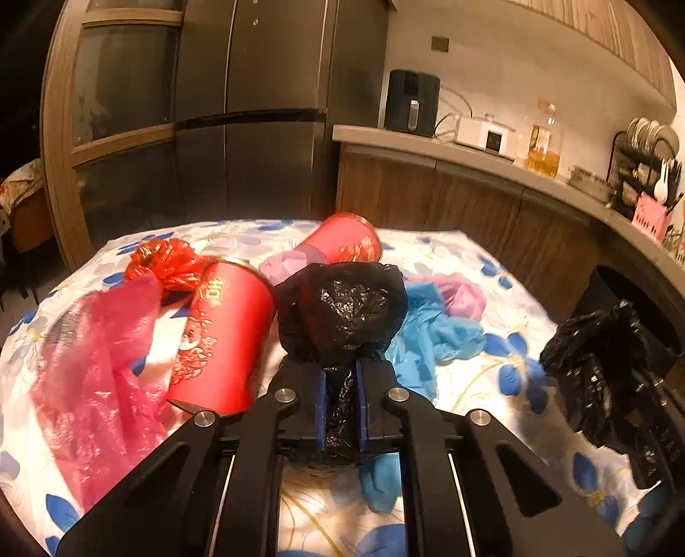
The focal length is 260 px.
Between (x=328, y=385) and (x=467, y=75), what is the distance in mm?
1431

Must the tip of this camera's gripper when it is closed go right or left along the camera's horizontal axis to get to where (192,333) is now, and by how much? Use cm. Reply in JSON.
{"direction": "left", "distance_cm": 7.6}

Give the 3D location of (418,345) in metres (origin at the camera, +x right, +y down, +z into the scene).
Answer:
(0.056, 0.047, 0.182)

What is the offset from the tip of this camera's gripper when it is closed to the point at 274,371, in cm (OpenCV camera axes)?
(-4.8, 3.1, 4.9)

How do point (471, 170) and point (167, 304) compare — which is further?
point (471, 170)

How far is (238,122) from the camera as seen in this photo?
73.3cm

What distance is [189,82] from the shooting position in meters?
0.697

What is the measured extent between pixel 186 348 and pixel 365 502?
0.425 feet

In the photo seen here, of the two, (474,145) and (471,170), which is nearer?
(471,170)

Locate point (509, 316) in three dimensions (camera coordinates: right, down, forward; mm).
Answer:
(203, 43, 270)

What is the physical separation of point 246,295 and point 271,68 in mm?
813

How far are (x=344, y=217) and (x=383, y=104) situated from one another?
3.907ft

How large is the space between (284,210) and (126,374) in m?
0.798

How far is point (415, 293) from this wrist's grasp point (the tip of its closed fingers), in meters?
0.107

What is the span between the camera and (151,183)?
3.048 ft

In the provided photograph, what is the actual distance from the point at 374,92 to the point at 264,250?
1.094 meters

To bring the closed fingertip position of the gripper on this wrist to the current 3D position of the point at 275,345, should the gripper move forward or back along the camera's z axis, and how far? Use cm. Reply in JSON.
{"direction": "forward", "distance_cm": 6.9}

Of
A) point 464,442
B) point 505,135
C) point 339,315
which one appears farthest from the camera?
point 505,135

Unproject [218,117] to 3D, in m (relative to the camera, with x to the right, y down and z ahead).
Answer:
(-0.440, -0.589, 0.749)

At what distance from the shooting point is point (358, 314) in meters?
0.097

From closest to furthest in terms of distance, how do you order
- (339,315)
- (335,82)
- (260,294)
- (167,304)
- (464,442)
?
1. (464,442)
2. (339,315)
3. (260,294)
4. (167,304)
5. (335,82)

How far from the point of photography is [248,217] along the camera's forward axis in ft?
2.984

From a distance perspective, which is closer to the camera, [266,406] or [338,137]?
[266,406]

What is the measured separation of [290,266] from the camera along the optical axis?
0.666ft

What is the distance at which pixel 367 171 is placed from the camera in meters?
0.811

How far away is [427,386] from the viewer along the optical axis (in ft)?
0.537

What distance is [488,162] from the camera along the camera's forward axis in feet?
2.090
